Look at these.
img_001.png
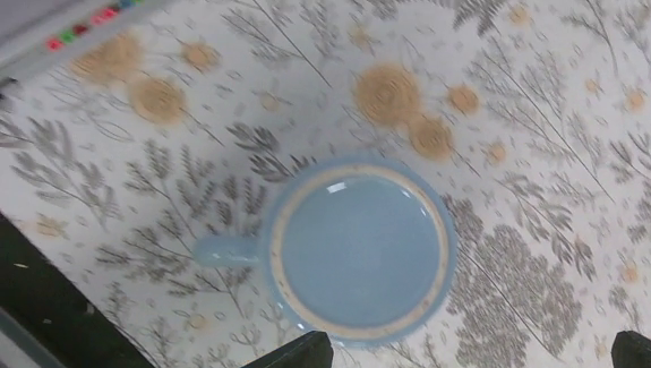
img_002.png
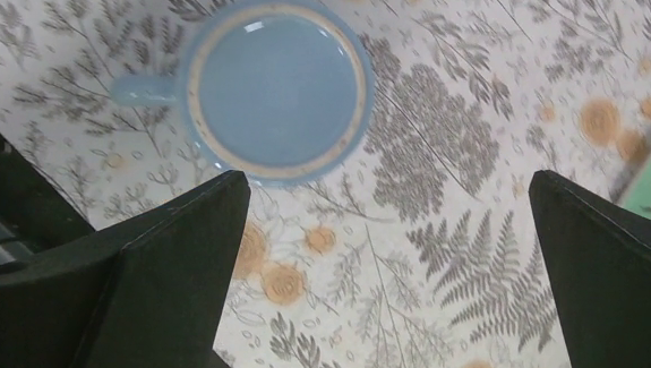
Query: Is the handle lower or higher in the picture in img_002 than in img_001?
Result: Higher
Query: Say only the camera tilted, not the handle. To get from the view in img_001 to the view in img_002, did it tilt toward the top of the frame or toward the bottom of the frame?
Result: Toward the bottom of the frame
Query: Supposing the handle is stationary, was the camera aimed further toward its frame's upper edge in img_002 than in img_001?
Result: No
